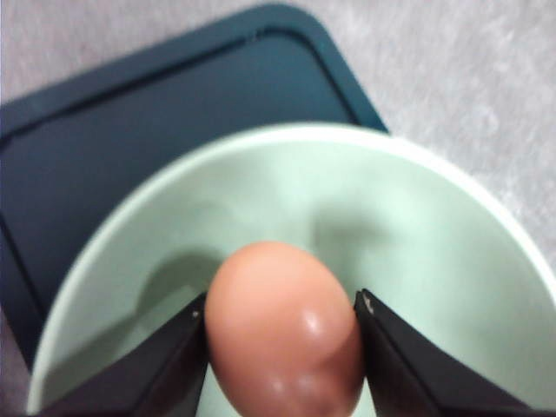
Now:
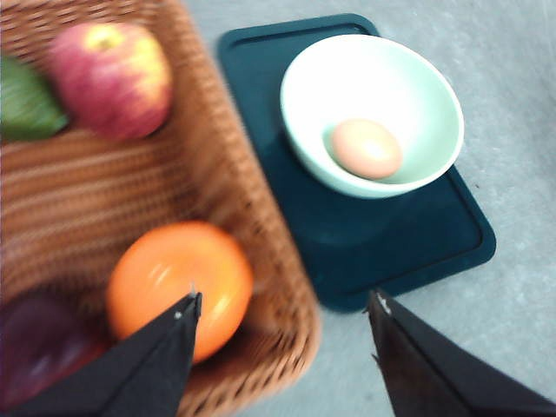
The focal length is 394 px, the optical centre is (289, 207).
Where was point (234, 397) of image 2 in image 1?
out of view
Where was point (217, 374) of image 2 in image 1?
out of view
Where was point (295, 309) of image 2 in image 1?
out of view
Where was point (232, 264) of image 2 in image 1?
out of view
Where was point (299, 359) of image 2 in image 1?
out of view
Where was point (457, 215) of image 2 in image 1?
out of view
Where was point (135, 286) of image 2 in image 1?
out of view
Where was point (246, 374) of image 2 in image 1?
out of view
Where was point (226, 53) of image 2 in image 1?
out of view
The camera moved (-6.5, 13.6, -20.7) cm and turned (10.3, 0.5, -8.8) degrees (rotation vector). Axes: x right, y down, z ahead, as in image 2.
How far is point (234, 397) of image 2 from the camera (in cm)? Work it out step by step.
Match in image 1: out of view, so can't triangulate
Depth by eye: about 19.6 cm
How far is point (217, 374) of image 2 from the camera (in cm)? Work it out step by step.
Match in image 1: out of view, so can't triangulate
Depth by eye: about 21.4 cm
